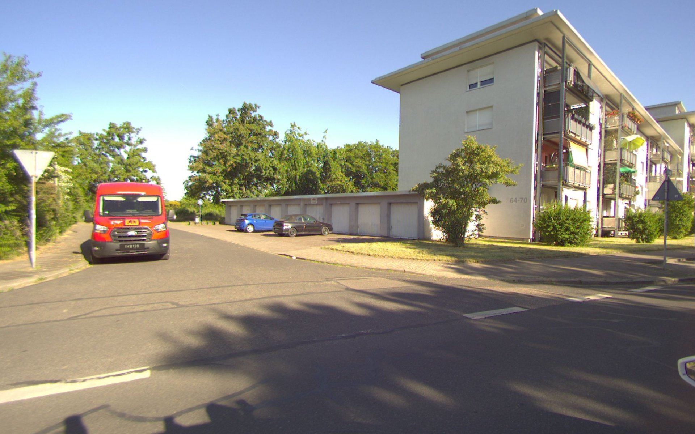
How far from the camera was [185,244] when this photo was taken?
15.1m

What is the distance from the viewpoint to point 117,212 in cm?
1045

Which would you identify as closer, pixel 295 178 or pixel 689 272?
pixel 689 272

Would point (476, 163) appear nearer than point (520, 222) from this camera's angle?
Yes

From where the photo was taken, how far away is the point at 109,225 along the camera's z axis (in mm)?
9866

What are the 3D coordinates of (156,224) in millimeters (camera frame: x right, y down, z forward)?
(-5829, 135, 10748)

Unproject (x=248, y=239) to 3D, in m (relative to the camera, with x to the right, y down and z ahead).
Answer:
(-5.43, 1.04, 18.96)

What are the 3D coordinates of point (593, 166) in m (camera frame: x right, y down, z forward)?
(20.95, -4.44, 30.72)

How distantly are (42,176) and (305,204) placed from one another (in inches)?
724

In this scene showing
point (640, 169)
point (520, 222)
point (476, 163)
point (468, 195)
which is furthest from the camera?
point (640, 169)

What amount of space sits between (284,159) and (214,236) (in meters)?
23.1

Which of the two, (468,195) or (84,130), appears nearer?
(468,195)

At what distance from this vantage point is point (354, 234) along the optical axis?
21492 millimetres

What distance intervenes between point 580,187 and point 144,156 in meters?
43.6

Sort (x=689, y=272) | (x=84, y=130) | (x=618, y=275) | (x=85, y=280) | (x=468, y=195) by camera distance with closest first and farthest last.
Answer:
(x=85, y=280), (x=618, y=275), (x=689, y=272), (x=468, y=195), (x=84, y=130)

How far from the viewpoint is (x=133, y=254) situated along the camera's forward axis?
38.6 feet

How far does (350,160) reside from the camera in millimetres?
59168

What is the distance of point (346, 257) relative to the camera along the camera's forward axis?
12.0 m

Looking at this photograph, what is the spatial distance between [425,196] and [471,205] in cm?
206

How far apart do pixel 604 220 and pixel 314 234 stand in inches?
1009

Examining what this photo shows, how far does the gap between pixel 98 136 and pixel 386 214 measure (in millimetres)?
35436

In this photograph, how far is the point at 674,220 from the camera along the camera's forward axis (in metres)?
29.8

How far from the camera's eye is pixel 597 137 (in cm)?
3278
